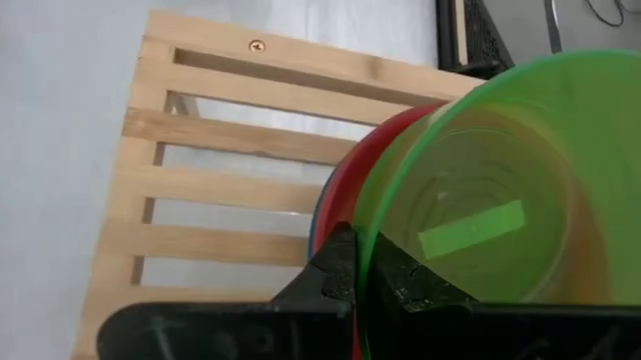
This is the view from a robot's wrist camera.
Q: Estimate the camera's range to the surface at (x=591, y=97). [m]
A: 0.119
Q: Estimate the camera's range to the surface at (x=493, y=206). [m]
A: 0.141
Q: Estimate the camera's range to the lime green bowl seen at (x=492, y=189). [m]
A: 0.140
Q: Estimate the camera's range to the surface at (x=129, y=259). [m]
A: 0.142
